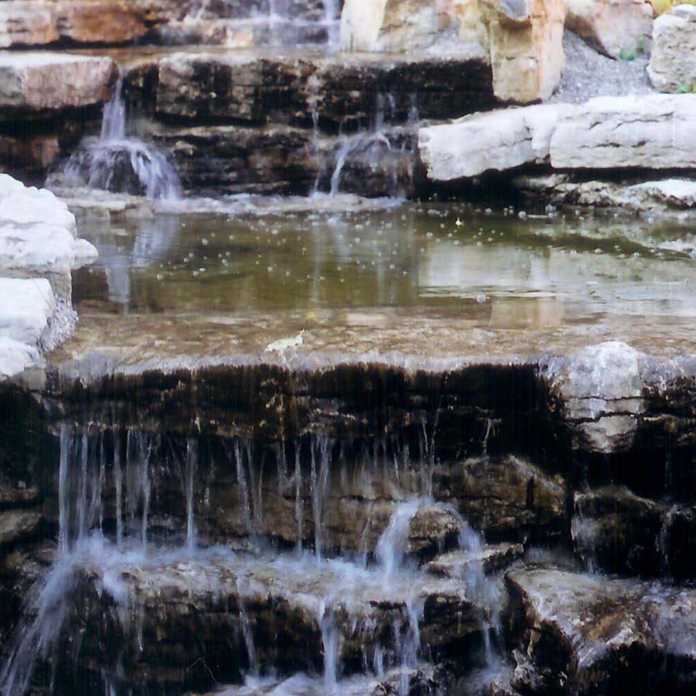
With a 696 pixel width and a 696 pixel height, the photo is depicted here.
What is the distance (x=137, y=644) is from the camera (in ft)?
13.9

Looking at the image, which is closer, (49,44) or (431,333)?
(431,333)

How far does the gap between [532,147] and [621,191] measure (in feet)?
2.03

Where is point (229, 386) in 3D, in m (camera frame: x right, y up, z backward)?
(-0.40, -0.13, -4.28)

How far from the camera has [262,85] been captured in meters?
8.41

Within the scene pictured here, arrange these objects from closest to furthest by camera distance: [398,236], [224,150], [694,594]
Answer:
[694,594] < [398,236] < [224,150]

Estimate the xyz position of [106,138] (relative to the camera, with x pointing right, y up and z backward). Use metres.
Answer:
(-1.62, 1.41, -8.51)

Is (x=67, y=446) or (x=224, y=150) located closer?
(x=67, y=446)

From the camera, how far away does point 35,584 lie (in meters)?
4.33

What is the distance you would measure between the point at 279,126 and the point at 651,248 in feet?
9.31

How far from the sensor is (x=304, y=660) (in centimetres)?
408

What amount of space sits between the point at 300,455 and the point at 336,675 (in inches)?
30.0

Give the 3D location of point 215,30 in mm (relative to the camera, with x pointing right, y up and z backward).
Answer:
(-1055, 2518, -10097)

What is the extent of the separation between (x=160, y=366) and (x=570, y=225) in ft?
12.2

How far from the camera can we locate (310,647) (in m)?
4.06

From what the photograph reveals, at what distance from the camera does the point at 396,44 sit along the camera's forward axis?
9.26 m

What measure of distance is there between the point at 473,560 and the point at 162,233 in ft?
11.7

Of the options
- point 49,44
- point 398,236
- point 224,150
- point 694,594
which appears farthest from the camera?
point 49,44

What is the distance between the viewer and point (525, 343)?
4.36 meters

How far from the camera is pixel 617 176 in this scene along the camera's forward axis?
784 centimetres

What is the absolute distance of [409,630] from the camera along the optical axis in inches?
160

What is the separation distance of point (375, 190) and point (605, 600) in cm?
469

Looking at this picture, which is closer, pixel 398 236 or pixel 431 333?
pixel 431 333
